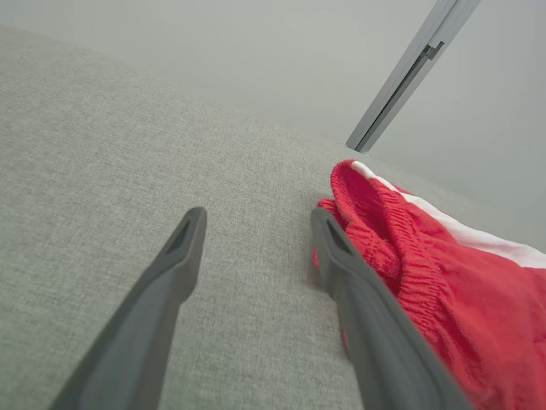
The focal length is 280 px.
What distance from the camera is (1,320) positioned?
0.109 meters

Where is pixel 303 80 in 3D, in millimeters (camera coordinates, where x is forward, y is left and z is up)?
(580, -67, 266)

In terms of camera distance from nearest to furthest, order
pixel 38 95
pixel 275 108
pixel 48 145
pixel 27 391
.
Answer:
1. pixel 27 391
2. pixel 48 145
3. pixel 38 95
4. pixel 275 108

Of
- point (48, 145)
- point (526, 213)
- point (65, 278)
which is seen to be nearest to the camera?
point (65, 278)

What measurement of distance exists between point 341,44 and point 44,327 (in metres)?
0.600

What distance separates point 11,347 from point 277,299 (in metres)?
0.120

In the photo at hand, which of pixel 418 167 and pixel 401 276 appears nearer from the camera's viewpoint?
pixel 401 276

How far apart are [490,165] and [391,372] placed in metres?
0.802

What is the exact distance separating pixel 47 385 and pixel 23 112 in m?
0.191

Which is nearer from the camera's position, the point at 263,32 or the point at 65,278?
the point at 65,278

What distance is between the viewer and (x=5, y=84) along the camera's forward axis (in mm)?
208

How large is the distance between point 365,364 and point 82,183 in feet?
0.590

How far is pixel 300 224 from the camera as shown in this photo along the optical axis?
0.210m

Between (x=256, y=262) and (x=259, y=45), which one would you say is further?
(x=259, y=45)

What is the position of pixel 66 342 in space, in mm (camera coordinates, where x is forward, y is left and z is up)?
(113, 86, -57)

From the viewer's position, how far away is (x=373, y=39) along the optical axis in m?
0.519

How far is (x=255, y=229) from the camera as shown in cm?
19.0

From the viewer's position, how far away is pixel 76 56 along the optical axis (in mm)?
284

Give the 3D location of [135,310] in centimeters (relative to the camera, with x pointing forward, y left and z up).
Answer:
(6.6, 3.3, -2.5)

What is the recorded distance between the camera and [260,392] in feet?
0.415

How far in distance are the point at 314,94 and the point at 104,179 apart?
51.9 cm

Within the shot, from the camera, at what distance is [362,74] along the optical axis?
22.22 inches

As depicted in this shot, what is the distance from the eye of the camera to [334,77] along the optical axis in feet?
1.875
